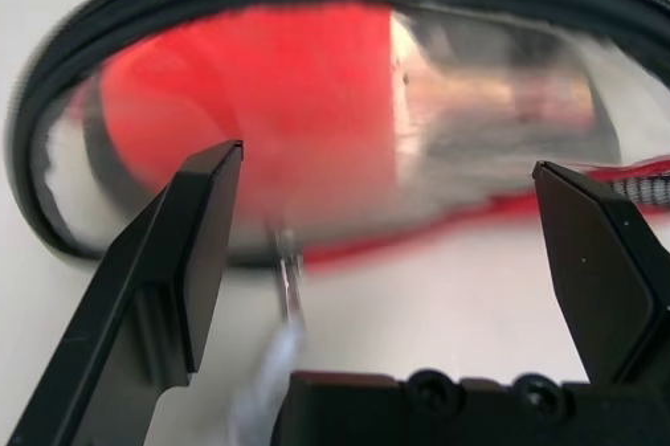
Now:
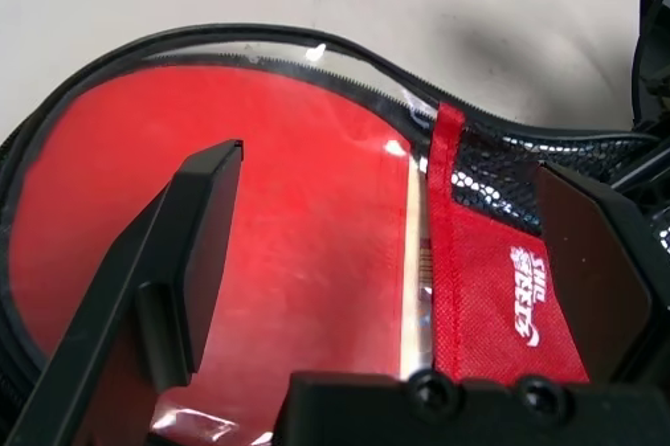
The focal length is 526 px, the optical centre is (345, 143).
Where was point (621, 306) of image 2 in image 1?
on the gripper
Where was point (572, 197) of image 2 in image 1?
on the gripper
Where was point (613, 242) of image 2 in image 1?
on the gripper
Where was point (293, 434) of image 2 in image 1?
on the gripper
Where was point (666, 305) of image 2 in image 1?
on the gripper
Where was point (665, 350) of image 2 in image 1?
on the gripper
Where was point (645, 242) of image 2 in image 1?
on the gripper
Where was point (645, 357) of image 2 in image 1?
on the gripper
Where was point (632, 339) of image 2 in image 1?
on the gripper
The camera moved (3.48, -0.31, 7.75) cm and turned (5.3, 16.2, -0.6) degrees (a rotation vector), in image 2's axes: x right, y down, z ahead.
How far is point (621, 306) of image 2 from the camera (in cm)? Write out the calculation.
In image 1: it moves with the camera, so can't triangulate
Depth: about 8.8 cm
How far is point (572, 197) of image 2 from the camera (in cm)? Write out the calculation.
In image 1: it moves with the camera, so can't triangulate
Depth: about 10.9 cm
